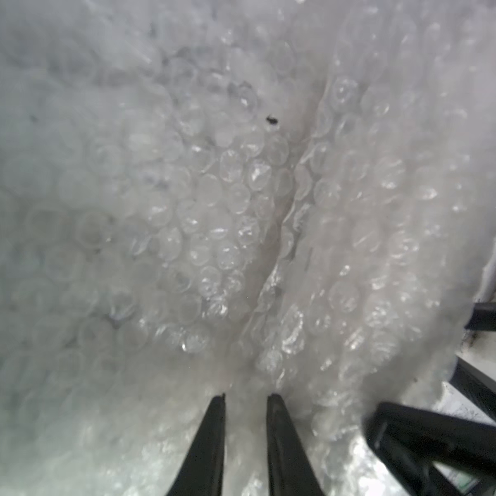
Up or down, going by the wrist camera, to point the end effector at the bubble wrap at (149, 212)?
up
Is the bubble wrap at (149, 212) on the gripper's right or left side?
left
fingertips to the bubble wrap at (149, 212), forward component along the approach axis only? Measure in centimeters.
2.2
